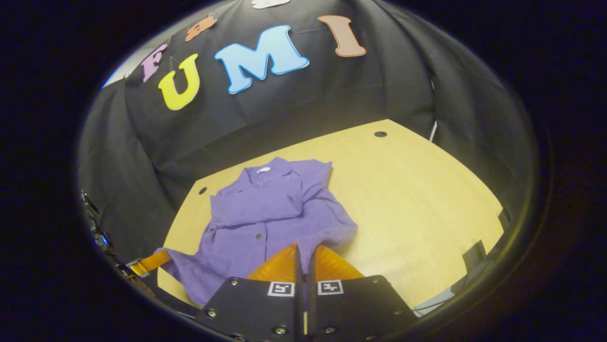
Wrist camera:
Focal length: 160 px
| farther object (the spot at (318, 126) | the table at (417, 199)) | The spot at (318, 126) |
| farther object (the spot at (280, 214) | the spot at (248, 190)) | The spot at (248, 190) |
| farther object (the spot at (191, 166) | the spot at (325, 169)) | The spot at (191, 166) |
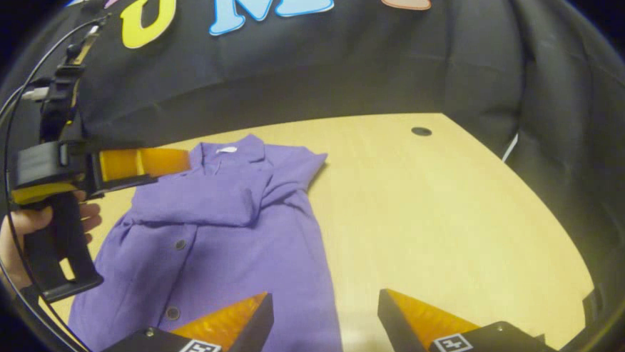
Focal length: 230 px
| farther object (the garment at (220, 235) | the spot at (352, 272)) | The garment at (220, 235) |
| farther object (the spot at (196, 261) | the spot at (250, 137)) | The spot at (250, 137) |
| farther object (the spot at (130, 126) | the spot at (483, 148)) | The spot at (130, 126) |
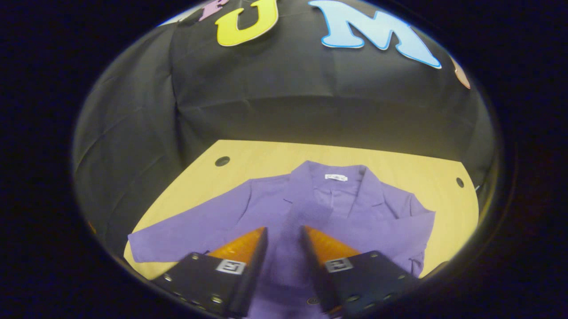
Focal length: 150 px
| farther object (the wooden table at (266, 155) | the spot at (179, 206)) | The wooden table at (266, 155) |
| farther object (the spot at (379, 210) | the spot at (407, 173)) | The spot at (407, 173) |
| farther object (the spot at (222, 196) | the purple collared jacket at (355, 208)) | The spot at (222, 196) |
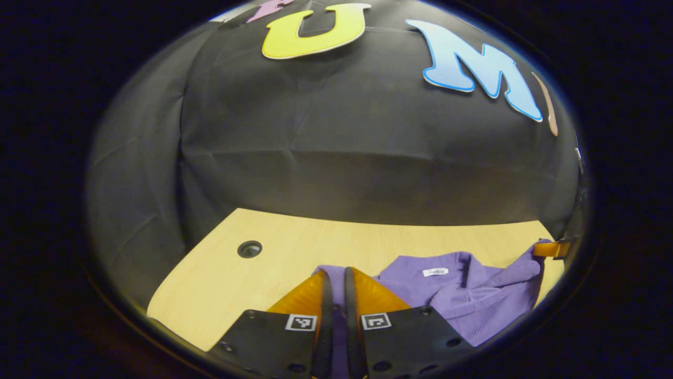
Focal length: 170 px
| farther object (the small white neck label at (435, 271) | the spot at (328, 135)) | The spot at (328, 135) |
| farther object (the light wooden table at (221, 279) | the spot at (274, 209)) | The spot at (274, 209) |
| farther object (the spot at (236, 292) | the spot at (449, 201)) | The spot at (449, 201) |
